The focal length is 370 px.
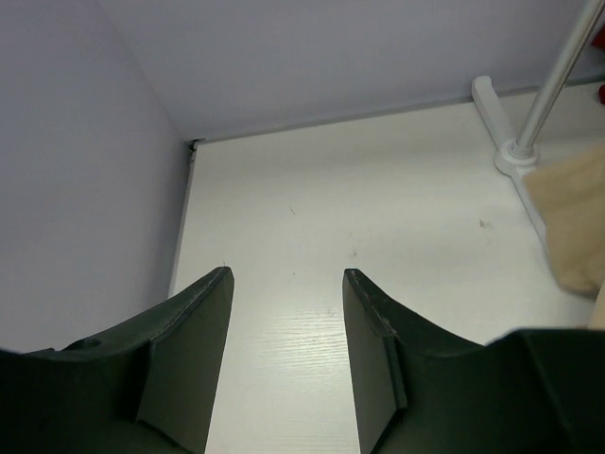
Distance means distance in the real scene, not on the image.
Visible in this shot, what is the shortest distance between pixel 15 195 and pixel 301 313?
1.181ft

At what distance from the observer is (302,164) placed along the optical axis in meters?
0.668

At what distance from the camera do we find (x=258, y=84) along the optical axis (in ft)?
2.183

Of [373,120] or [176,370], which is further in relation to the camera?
[373,120]

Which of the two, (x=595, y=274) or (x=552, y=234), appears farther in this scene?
(x=552, y=234)

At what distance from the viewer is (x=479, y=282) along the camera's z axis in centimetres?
49.4

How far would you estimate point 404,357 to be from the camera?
0.066 metres

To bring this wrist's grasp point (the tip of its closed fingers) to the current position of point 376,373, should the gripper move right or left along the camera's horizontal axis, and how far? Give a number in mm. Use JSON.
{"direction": "right", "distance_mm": 23}

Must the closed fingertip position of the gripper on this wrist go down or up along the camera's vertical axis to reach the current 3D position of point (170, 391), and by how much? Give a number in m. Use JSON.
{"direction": "down", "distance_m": 0.018}

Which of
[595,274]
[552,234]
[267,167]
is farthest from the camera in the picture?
[267,167]

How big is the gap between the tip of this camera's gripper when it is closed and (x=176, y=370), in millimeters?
69

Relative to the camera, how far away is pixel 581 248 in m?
0.468

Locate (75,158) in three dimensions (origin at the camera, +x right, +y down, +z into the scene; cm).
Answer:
(-27.6, -9.2, 45.3)

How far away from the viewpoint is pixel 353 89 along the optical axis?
0.679 metres

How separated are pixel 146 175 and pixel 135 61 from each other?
0.194m

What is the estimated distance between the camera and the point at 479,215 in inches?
21.49

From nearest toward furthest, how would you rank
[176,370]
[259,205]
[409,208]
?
[176,370]
[409,208]
[259,205]

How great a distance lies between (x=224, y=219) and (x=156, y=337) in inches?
22.35

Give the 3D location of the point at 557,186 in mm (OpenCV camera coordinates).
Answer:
(356, -63, 502)

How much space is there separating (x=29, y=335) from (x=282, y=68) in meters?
0.533

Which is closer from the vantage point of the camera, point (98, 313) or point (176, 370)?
point (176, 370)

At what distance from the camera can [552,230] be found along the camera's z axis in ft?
1.609

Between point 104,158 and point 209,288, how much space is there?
47.6cm

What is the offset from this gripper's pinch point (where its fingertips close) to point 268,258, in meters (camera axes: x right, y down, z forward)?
(-0.040, 0.023, 0.429)

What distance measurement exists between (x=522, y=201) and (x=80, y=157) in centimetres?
61.1

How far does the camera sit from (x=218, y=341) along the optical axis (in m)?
0.129

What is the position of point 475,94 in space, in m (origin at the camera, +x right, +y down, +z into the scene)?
(0.317, -0.249, 0.657)
